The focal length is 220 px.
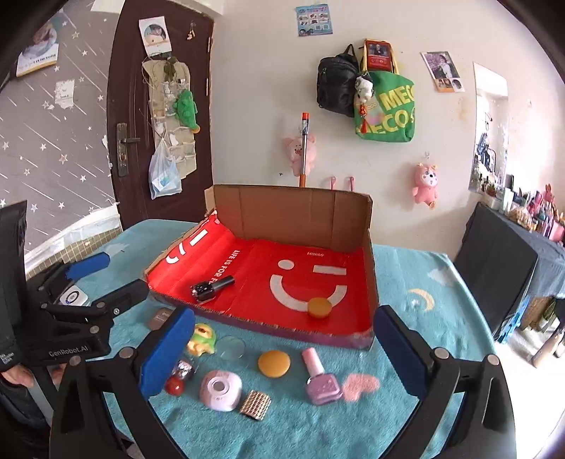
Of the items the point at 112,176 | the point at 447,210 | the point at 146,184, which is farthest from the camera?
the point at 447,210

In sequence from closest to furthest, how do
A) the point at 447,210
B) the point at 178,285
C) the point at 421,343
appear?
the point at 421,343, the point at 178,285, the point at 447,210

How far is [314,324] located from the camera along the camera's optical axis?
0.297 m

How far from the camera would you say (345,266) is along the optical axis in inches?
16.74

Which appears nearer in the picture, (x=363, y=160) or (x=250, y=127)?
(x=363, y=160)

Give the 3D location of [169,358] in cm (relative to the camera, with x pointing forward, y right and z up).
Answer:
(7.5, -4.9, -4.9)

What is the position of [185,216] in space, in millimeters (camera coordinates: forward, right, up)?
(1302, -636, 186)

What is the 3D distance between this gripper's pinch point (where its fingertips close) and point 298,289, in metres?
0.242

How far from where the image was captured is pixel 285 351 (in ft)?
0.861

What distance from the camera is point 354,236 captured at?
0.448 meters

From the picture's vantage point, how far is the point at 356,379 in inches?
8.54

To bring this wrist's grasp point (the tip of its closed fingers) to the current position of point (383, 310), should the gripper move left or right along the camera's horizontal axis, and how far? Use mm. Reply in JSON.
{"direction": "right", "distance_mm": 49}

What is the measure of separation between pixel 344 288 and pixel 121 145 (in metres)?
1.084

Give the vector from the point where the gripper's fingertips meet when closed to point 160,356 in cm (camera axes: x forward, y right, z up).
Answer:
(-6.0, -5.1, -0.8)

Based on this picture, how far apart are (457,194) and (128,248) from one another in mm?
1610

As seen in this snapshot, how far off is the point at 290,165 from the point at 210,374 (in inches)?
49.55

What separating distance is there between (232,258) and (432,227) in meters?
1.268

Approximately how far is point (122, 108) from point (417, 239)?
1818 millimetres

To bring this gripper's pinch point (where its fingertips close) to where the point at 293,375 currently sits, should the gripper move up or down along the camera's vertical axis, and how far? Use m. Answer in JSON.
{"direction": "down", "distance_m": 0.122}

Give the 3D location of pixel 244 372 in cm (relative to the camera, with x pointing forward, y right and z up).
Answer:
(23.2, -4.8, -15.8)

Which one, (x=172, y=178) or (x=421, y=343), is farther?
(x=172, y=178)

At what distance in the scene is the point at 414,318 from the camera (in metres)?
0.295

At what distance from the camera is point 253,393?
18.8cm

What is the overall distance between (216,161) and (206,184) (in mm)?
190

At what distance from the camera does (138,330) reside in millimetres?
268

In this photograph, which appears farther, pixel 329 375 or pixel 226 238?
pixel 226 238

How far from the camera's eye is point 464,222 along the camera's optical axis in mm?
1034
